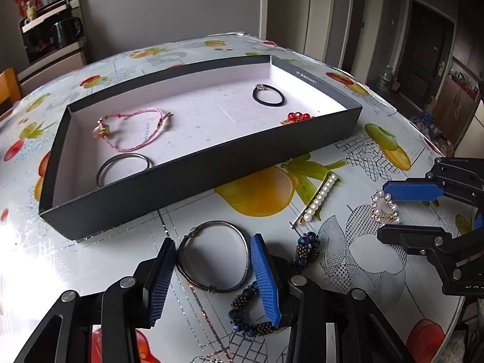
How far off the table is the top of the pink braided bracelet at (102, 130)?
2.1 centimeters
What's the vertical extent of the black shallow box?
4.1 centimeters
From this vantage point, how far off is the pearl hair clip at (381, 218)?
12.9 centimeters
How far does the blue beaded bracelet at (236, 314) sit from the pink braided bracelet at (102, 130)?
20.0 centimeters
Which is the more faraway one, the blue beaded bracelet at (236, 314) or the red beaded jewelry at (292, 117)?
the red beaded jewelry
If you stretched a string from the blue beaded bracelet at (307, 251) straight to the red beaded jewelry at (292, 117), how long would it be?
14.0 centimeters
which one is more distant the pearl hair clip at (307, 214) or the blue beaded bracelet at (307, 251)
the pearl hair clip
